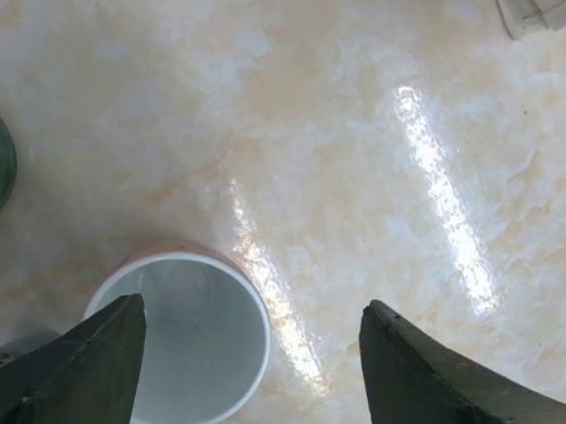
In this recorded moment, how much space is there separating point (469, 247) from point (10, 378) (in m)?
0.320

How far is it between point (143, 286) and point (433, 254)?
184 millimetres

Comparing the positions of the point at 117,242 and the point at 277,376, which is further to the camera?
the point at 277,376

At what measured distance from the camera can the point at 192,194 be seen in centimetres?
32.2

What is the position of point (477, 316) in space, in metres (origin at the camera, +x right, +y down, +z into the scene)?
(0.128, 0.070, 0.367)

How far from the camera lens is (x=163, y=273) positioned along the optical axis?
1.060 feet

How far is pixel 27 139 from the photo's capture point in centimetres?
30.0

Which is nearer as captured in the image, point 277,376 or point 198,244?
point 198,244

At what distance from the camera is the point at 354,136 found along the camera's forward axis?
337 mm

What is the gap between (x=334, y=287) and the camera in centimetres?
34.6

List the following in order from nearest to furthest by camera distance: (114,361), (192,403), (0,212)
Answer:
(114,361), (192,403), (0,212)

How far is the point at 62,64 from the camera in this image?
0.985 feet

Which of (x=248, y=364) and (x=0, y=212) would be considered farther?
(x=0, y=212)

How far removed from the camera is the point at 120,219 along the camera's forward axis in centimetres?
31.5

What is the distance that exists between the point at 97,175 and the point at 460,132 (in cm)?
22.3

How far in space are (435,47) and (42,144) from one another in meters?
0.239

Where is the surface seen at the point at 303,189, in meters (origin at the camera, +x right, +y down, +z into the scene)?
(0.012, -0.013, 0.335)

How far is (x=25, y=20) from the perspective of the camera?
0.294 m

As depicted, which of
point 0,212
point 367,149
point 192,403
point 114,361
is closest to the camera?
point 114,361

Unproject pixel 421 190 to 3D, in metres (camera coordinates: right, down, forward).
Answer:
(0.086, -0.013, 0.349)

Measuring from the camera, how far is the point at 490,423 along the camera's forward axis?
7.1 centimetres

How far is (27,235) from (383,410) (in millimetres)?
253

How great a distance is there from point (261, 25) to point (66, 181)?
0.144 metres
